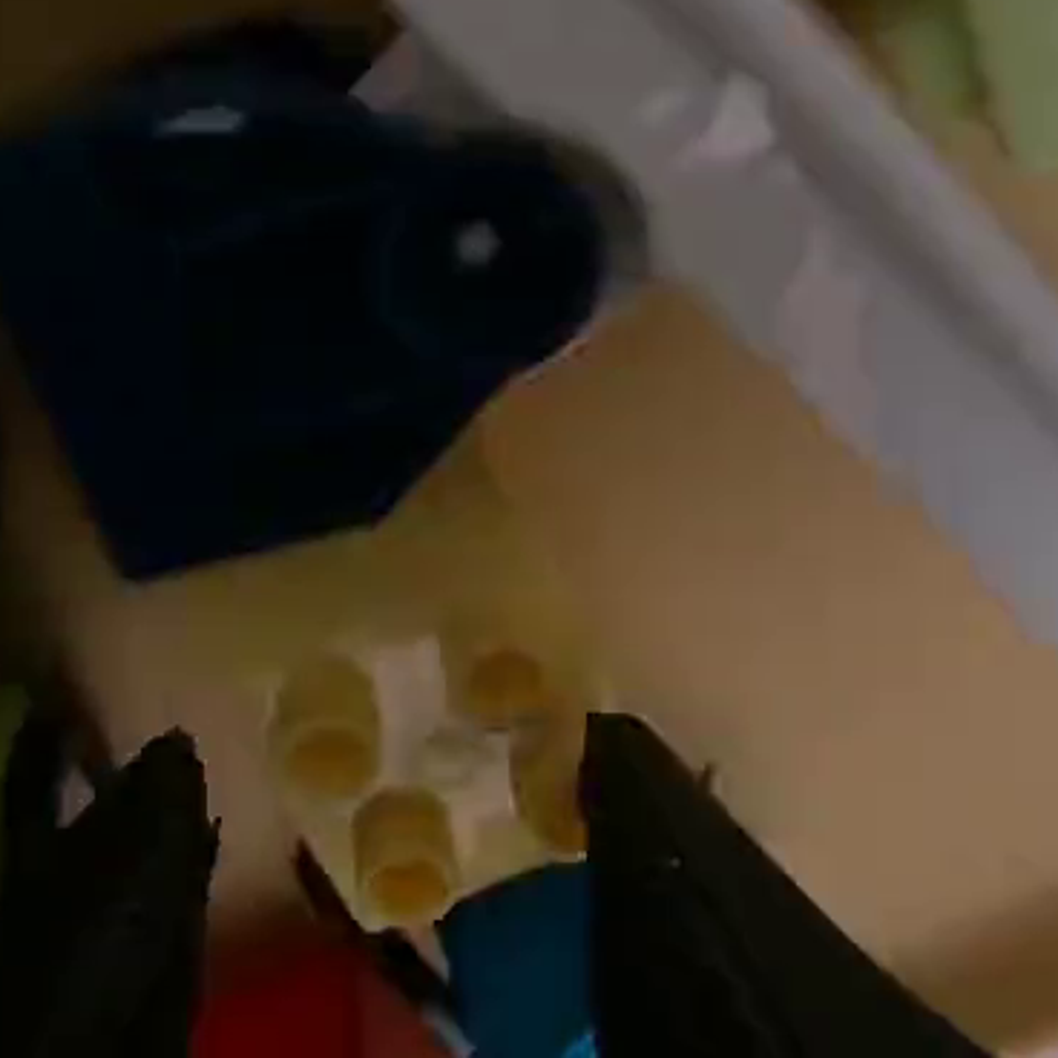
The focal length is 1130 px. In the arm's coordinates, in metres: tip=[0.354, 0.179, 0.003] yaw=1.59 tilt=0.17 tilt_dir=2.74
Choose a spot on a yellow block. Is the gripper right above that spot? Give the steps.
Yellow block: at (458, 766)
Where the gripper would land: (397, 749)
Error right in the image ~ 0.006 m
Error up in the image ~ -0.002 m
Image right, in the arm's axes = (cos(yaw), sin(yaw)) = (cos(1.59), sin(1.59)) = (-0.019, 1.000)
Image up, in the arm's axes = (-sin(yaw), cos(yaw)) = (-1.000, -0.019)
Move = error right * image right + error up * image up = 0.006 * (-0.019, 1.000) + (-0.002) * (-1.000, -0.019) = (0.002, 0.006) m
Target = tip + move = (0.354, 0.179) + (0.002, 0.006) = (0.356, 0.185) m
Length of the move = sqrt(0.002**2 + 0.006**2) = 0.006 m
Lined up (within 0.02 m)? 0.006 < 0.02, so yes
